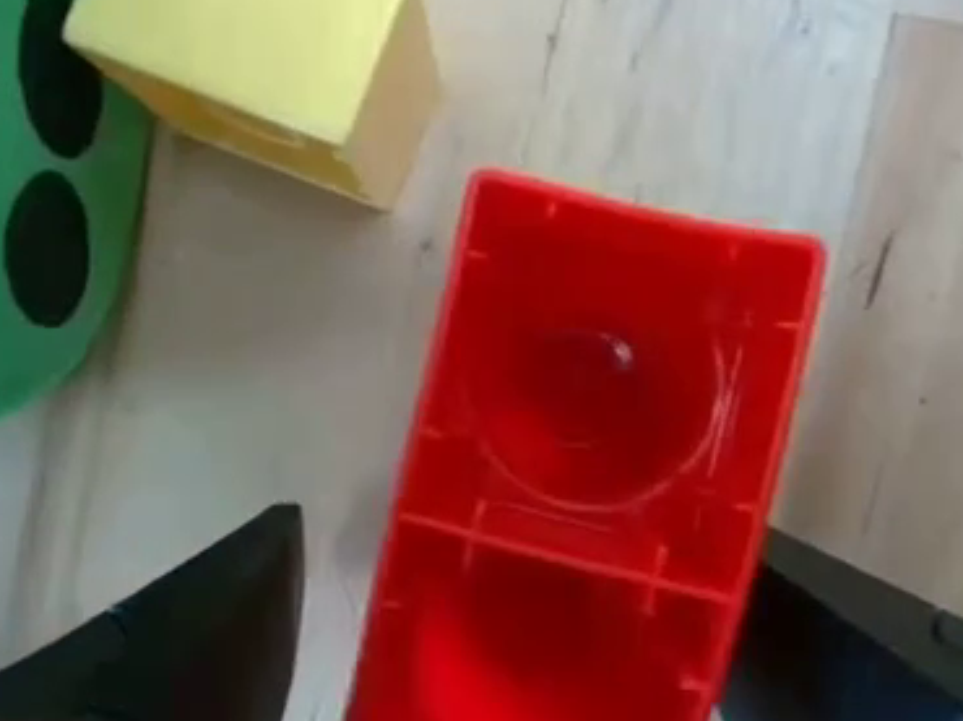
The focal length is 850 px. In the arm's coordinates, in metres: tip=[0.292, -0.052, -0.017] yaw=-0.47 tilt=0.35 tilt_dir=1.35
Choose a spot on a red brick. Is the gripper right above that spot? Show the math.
Red brick: pixel (589, 537)
Spot straight below the gripper: (504, 534)
Offset right in the picture ~ 0.008 m
Offset up in the picture ~ 0.004 m
Picture right, in the arm's axes = (cos(yaw), sin(yaw)) = (cos(-0.47), sin(-0.47)) = (0.892, -0.453)
Picture up, in the arm's axes = (-sin(yaw), cos(yaw)) = (0.453, 0.892)
Move = offset right * picture right + offset up * picture up = 0.008 * (0.892, -0.453) + 0.004 * (0.453, 0.892) = (0.009, 0.000) m
Goal = tip + move = (0.292, -0.052) + (0.009, 0.000) = (0.301, -0.052) m
Length of the move = sqrt(0.009**2 + 0.000**2) = 0.009 m
Lined up (within 0.02 m)? 0.009 < 0.02, so yes
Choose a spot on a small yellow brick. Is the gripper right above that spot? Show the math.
Small yellow brick: pixel (269, 37)
Spot straight below the gripper: (504, 534)
Offset right in the picture ~ -0.022 m
Offset up in the picture ~ 0.053 m
Picture right, in the arm's axes = (cos(yaw), sin(yaw)) = (cos(-0.47), sin(-0.47)) = (0.892, -0.453)
Picture up, in the arm's axes = (-sin(yaw), cos(yaw)) = (0.453, 0.892)
Move = offset right * picture right + offset up * picture up = -0.022 * (0.892, -0.453) + 0.053 * (0.453, 0.892) = (0.004, 0.057) m
Goal = tip + move = (0.292, -0.052) + (0.004, 0.057) = (0.296, 0.005) m
Length of the move = sqrt(0.004**2 + 0.057**2) = 0.057 m
Lined up (within 0.02 m)? 0.057 >= 0.02, so no
